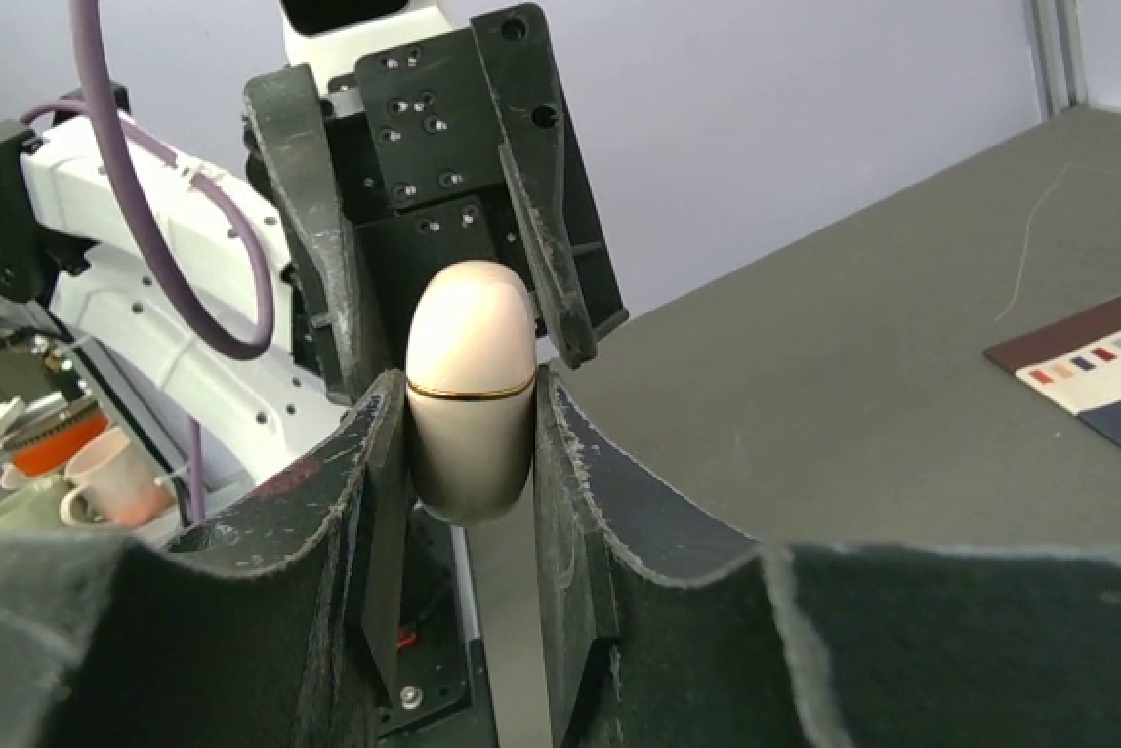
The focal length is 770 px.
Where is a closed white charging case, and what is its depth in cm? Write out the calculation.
Position in the image: (467, 329)
Edge pixels: (471, 260), (471, 524)
Apparent size = 524 − 260 = 264 px
Physical size ≈ 4.7 cm
Distance from the camera = focal length × physical size / apparent size = 770 × 4.7 / 264 = 13.7 cm
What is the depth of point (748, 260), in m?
0.832
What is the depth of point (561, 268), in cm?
17.2
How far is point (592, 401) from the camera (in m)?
0.690
